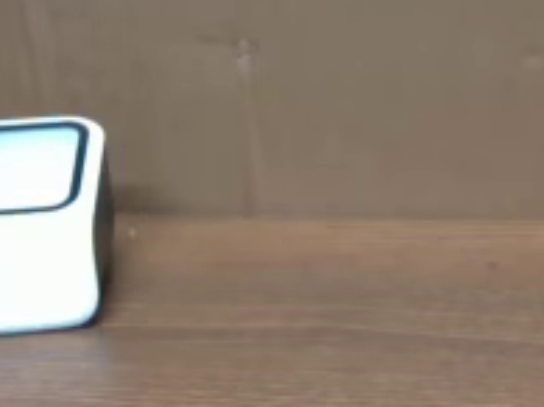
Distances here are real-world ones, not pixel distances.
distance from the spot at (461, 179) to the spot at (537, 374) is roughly 21 centimeters
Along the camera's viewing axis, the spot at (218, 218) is 66 centimeters out.
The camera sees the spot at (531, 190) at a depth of 61 centimeters.
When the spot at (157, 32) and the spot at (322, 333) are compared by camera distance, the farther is the spot at (157, 32).
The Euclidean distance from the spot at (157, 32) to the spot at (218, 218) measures 13 centimeters.
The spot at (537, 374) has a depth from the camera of 44 centimeters.
